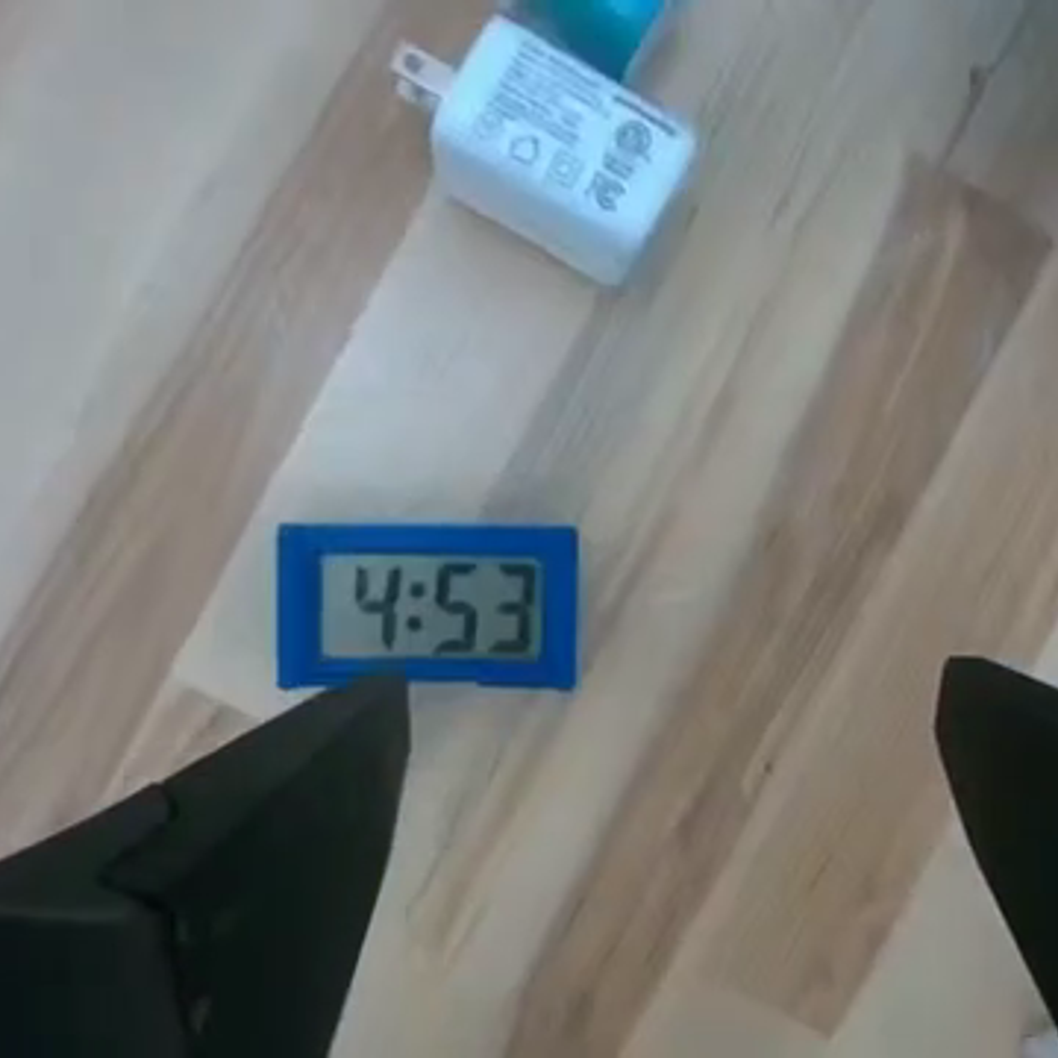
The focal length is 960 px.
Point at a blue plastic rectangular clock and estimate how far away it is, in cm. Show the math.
Pixel: (439, 603)
Edges: (277, 604), (576, 607)
Apparent size = √((576 − 277)² + (607 − 604)²) = 299 px
Actual size ≈ 6.4 cm
Depth = focal length × actual size / apparent size = 960 × 6.4 / 299 = 20.5 cm
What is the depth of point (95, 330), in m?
0.209
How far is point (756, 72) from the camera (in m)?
0.220
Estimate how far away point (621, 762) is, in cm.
22.2
